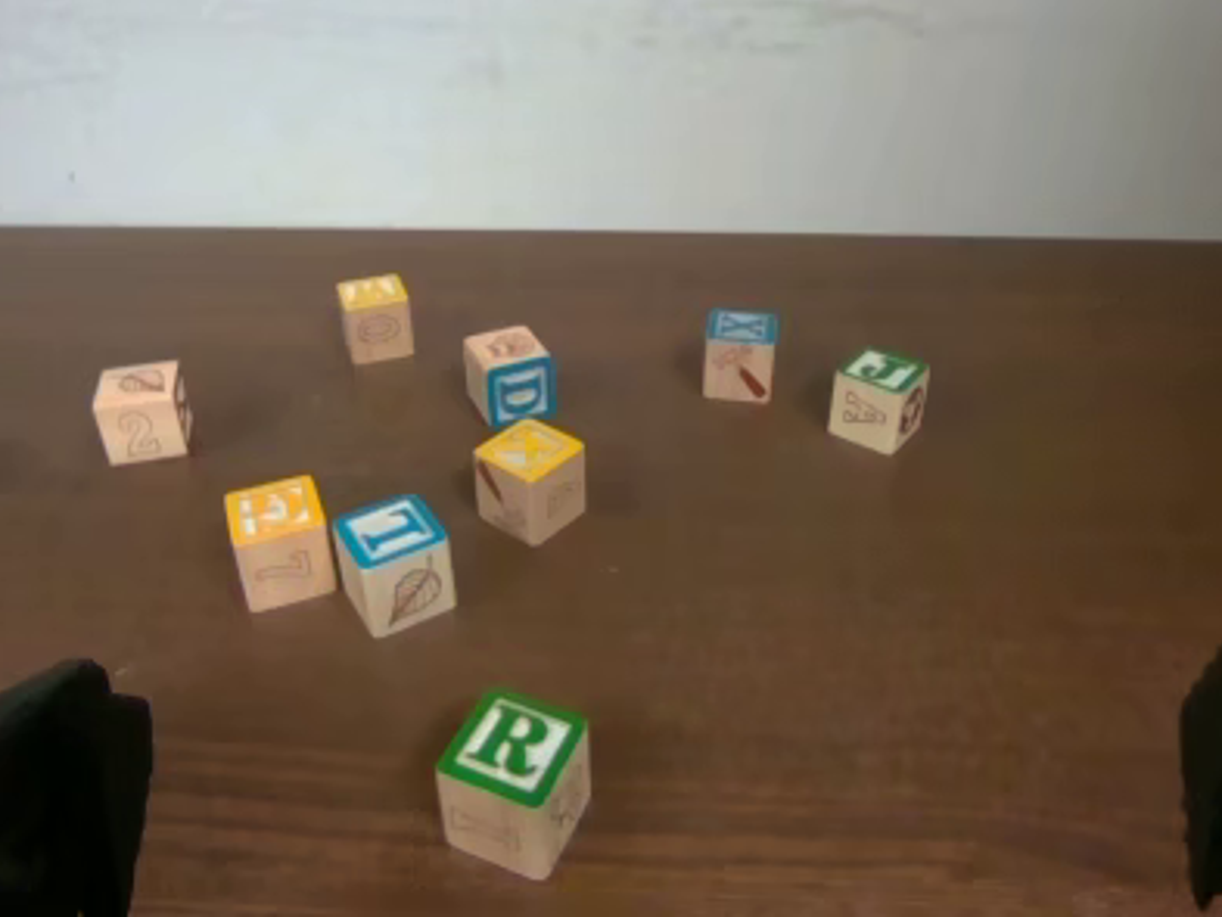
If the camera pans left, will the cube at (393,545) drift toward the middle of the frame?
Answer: yes
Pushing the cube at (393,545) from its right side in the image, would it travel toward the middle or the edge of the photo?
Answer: the edge
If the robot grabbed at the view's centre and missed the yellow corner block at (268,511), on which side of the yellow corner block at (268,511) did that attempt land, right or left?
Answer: right
